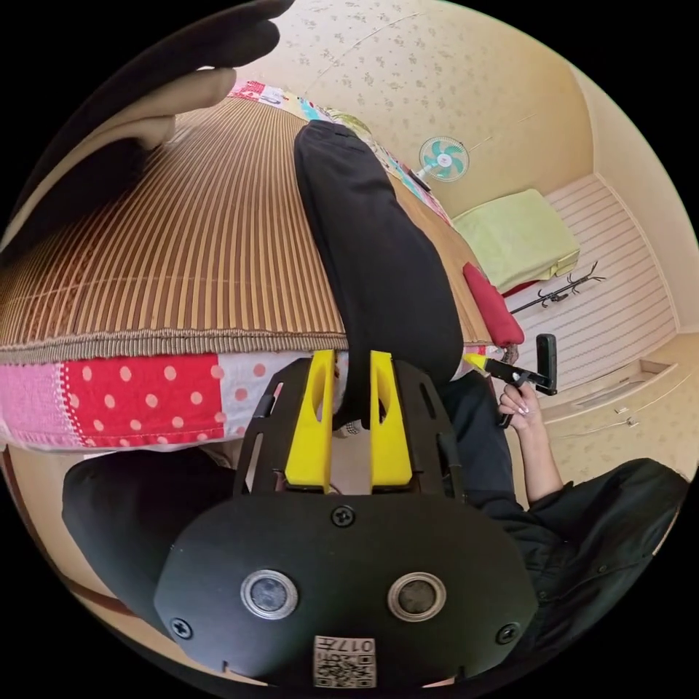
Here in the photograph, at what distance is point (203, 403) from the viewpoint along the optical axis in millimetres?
120

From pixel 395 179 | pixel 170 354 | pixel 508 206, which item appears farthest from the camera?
pixel 508 206

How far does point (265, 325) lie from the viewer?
0.484ft

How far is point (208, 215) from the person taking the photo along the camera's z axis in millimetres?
141

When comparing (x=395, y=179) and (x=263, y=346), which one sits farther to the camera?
(x=395, y=179)

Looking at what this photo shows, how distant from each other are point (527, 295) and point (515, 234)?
2.132ft

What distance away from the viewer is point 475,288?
0.708m

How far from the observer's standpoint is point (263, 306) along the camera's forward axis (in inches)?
5.98

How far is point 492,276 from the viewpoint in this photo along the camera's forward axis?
163.0 cm

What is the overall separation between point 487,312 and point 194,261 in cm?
85.9

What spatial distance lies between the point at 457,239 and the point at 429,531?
1345mm

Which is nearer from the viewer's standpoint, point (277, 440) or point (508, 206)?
point (277, 440)

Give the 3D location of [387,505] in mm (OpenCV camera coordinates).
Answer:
(9, 41, 48)

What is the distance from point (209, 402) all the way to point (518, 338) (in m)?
0.934

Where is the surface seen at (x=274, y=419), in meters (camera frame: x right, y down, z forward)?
(-0.033, 0.026, 0.079)

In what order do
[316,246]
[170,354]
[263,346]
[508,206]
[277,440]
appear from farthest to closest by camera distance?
[508,206] → [316,246] → [263,346] → [170,354] → [277,440]

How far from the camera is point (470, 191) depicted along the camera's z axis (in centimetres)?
141.3

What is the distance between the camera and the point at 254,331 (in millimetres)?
141

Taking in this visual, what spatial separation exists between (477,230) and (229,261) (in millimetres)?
2373

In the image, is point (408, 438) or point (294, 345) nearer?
point (408, 438)

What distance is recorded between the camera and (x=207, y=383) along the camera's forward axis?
4.75 inches

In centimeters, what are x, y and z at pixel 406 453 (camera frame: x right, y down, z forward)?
(1.9, 3.5, 6.9)

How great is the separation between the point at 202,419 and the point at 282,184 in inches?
12.22
